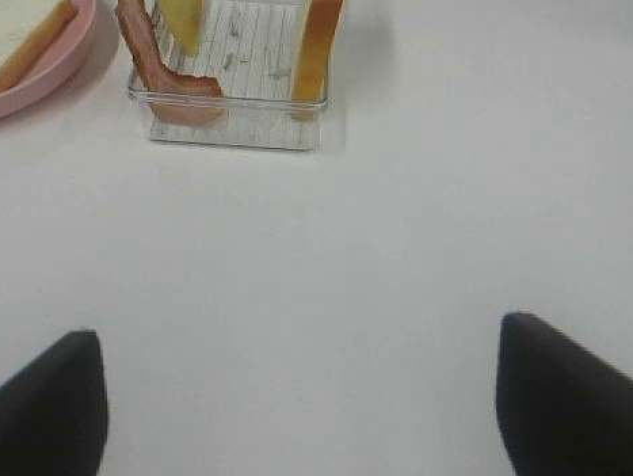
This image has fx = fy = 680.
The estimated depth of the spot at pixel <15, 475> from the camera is 0.085m.
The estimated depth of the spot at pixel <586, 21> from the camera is 0.578m.
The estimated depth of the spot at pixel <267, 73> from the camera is 0.518m.
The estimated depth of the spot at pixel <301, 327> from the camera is 0.391m.
